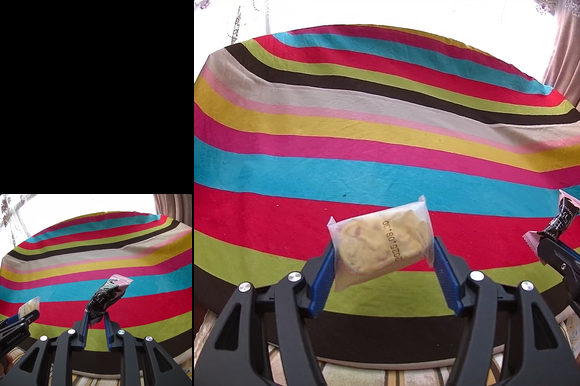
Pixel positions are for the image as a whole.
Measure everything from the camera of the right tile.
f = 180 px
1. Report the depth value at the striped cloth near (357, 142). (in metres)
Close to 0.254 m.
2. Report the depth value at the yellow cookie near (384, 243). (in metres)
Close to 0.106 m.
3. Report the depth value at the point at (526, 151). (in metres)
Close to 0.308 m.
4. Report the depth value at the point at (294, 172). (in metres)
Close to 0.211 m.
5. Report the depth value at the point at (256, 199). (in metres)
Close to 0.180 m.
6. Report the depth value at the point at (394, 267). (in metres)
Close to 0.103 m.
